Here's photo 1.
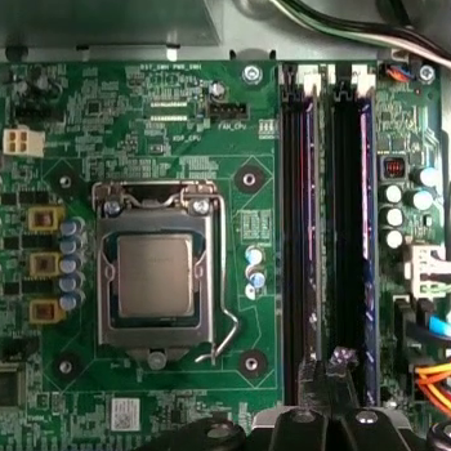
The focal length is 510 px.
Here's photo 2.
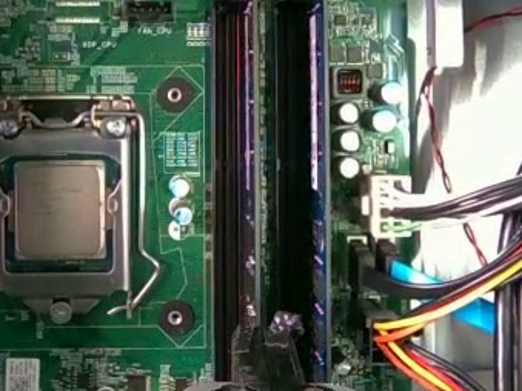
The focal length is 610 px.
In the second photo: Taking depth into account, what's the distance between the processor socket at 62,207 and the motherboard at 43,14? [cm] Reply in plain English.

The 3D distance between the processor socket at 62,207 and the motherboard at 43,14 comes to 6.6 centimeters.

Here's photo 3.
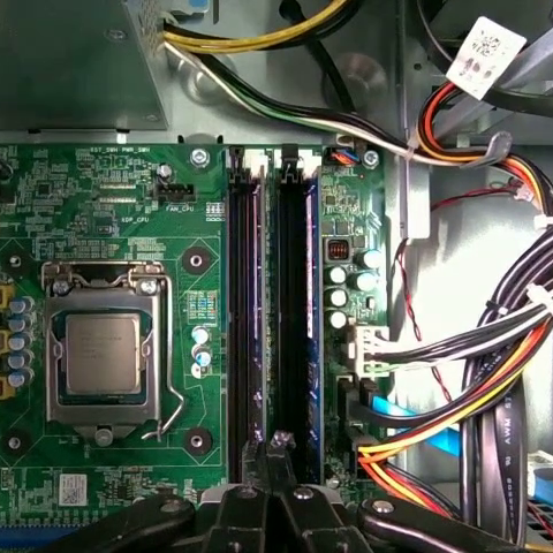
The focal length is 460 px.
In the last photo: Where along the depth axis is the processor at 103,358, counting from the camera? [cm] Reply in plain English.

The processor at 103,358 has a depth from the camera of 18.4 centimeters.

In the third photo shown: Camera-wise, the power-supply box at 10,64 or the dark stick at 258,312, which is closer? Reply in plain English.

Of the power-supply box at 10,64 and the dark stick at 258,312, the camera is closer to the power-supply box.

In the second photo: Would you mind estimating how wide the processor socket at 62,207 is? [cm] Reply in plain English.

The true width of the processor socket at 62,207 is 3.0 centimeters.

